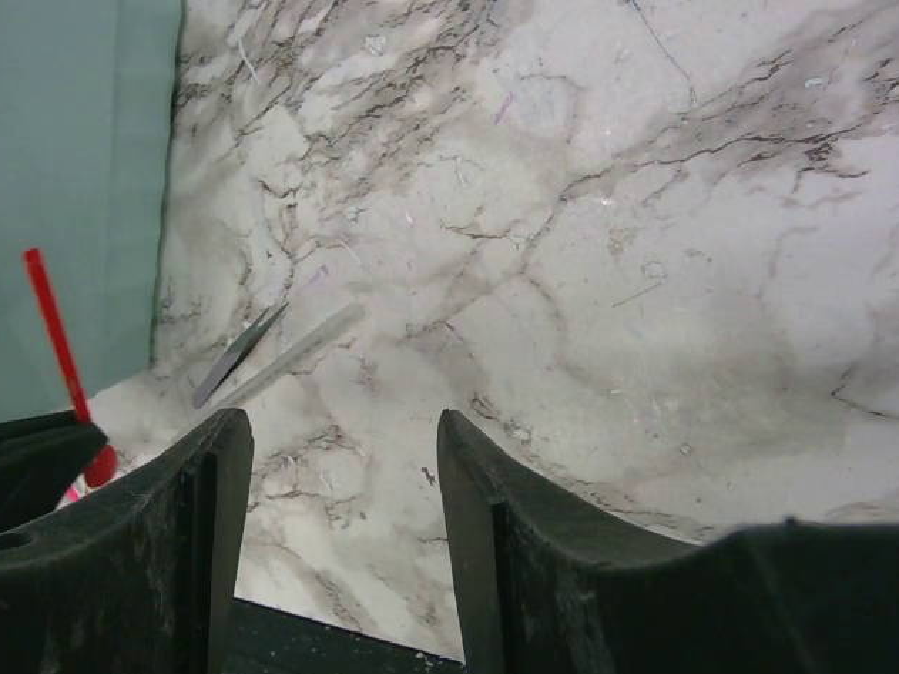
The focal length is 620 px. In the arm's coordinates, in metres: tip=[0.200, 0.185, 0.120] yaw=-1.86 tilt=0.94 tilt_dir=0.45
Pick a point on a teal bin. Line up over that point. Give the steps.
Teal bin: pixel (6, 96)
Where the gripper would land: (549, 345)
Offset right in the image ≈ -0.201 m
Offset up in the image ≈ 0.097 m
Image right, in the arm's axes = (cos(yaw), sin(yaw)) = (cos(-1.86), sin(-1.86)) = (-0.285, -0.958)
Image up, in the arm's axes = (-sin(yaw), cos(yaw)) = (0.958, -0.285)
Move = offset right · image right + offset up · image up = -0.201 · (-0.285, -0.958) + 0.097 · (0.958, -0.285) = (0.150, 0.165) m
Target = tip + move = (0.200, 0.185) + (0.150, 0.165) = (0.350, 0.350) m
Length of the move = √(0.150² + 0.165²) = 0.223 m
Lined up to begin with (within 0.02 m)? 0.223 ≥ 0.02, so no
